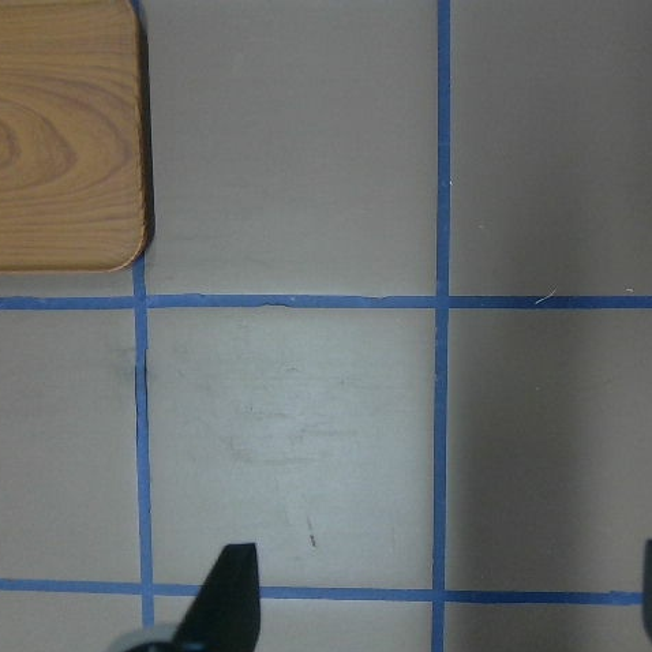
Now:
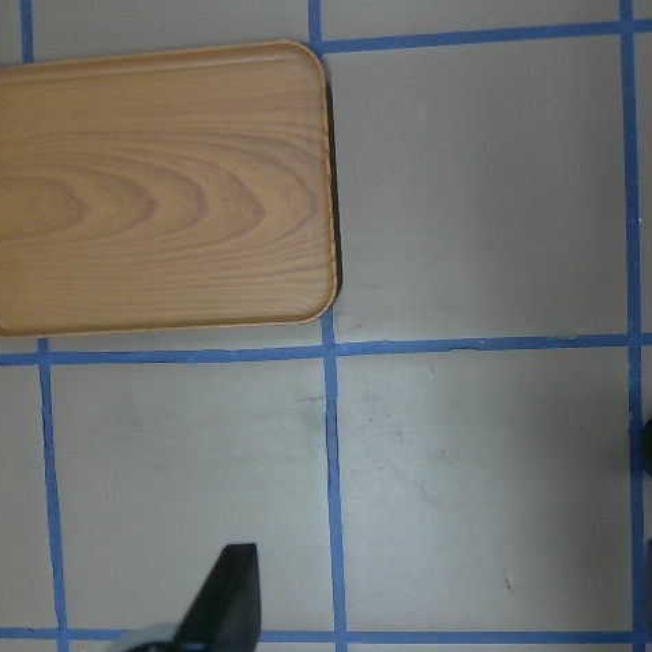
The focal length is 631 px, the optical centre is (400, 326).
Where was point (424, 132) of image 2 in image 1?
[240, 84]
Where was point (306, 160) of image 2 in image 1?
[119, 106]
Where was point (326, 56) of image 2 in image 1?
[143, 2]
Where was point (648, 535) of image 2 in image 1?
[450, 495]
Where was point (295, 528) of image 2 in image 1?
[102, 480]
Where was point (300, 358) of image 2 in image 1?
[111, 308]
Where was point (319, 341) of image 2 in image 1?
[131, 292]
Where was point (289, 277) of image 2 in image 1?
[100, 225]
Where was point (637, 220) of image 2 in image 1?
[448, 183]
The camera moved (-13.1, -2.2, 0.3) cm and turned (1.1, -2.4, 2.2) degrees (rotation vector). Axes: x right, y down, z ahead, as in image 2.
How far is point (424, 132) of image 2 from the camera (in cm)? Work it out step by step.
In image 1: (240, 84)
Lens distortion: small
With the camera's turn undone = (240, 84) rotated by (-1.1, 2.4, -2.2) degrees = (260, 106)
Shift in x = 260 - 424 = -164 px
Pixels from centre = 260 - 400 = -140 px
Depth = (focal length · move right - pixels from centre · move ahead) / shift = (631 · (-13.1) - (-140) · 0.3) / (-164) = (-8266.1 - (-42)) / (-164) = -8224.1 / (-164) = 50.1 cm
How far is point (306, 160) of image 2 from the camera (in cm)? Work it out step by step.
In image 1: (119, 106)
Lens distortion: small
With the camera's turn undone = (119, 106) rotated by (-1.1, 2.4, -2.2) degrees = (144, 133)
Shift in x = 144 - 306 = -162 px
Pixels from centre = 144 - 400 = -256 px
Depth = (focal length · move right - pixels from centre · move ahead) / shift = (631 · (-13.1) - (-256) · 0.3) / (-162) = (-8266.1 - (-76.8)) / (-162) = -8189.3 / (-162) = 50.6 cm
